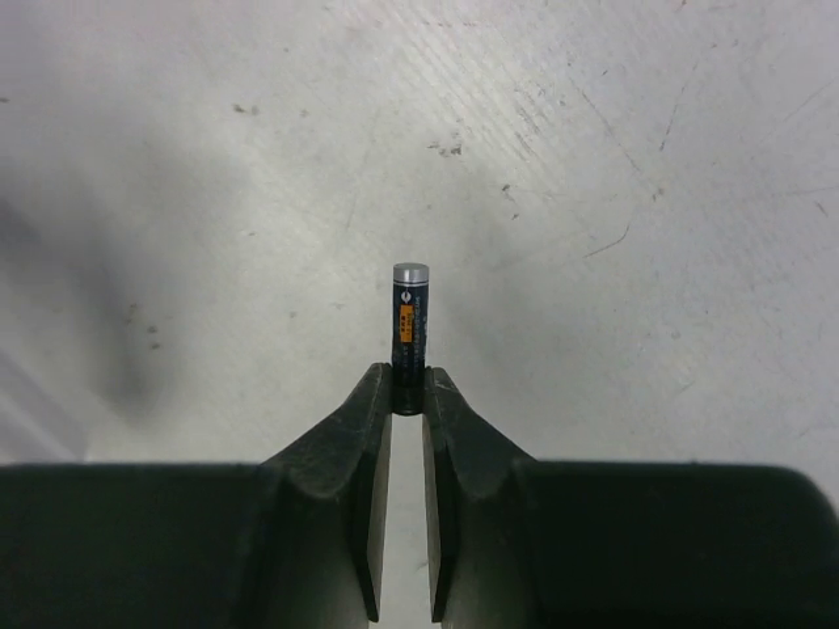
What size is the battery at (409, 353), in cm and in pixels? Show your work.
Real span ≈ 4.3 cm
Endpoints: (408, 414), (411, 262)
Span in the image = √((411 − 408)² + (414 − 262)²) = 152 px
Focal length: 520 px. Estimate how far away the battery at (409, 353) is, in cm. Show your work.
Distance = focal length × real span / span in the image = 520 × 4.3 / 152 = 14.7 cm
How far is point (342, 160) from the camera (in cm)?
20.0
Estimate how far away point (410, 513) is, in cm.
23.6
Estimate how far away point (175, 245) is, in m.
0.214
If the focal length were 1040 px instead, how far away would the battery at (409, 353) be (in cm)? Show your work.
Distance = focal length × real span / span in the image = 1040 × 4.3 / 152 = 29.4 cm
